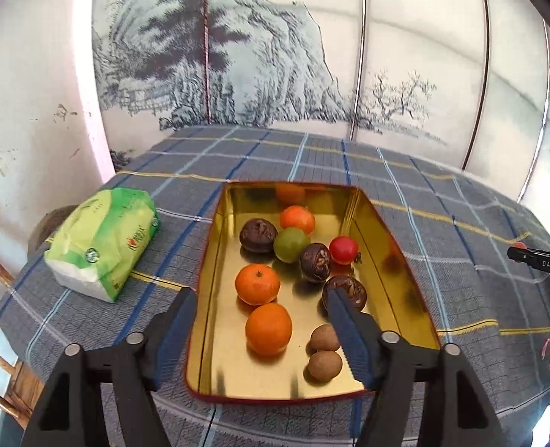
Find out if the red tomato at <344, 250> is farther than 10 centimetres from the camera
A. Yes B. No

A

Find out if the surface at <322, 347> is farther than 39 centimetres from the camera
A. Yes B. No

B

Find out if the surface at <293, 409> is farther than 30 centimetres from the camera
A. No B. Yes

A

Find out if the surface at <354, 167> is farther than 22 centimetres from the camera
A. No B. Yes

B

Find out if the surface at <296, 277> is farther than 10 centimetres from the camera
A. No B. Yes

B

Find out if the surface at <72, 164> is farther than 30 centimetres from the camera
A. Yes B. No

A

